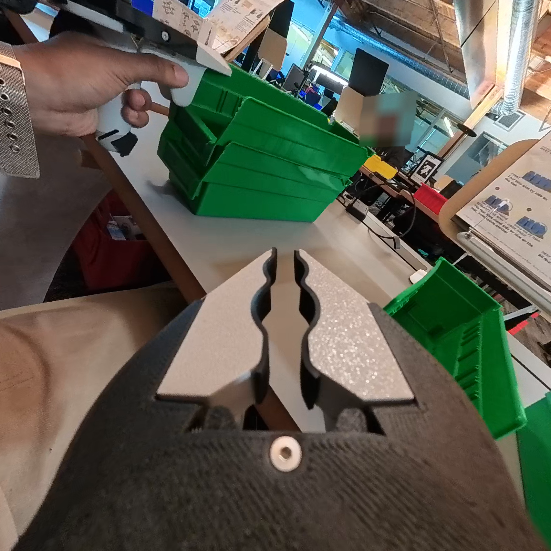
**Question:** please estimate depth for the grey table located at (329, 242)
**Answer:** approximately 485 mm

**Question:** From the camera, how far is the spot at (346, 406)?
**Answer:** approximately 66 mm

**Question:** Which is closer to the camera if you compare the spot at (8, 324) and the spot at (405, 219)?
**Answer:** the spot at (8, 324)

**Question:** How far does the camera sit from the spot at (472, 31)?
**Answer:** approximately 3244 mm

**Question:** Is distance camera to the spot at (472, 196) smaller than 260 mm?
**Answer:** nope

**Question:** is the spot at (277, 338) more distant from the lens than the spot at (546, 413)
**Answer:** nope

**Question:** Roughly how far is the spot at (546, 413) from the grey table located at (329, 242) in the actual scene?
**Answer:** approximately 378 mm

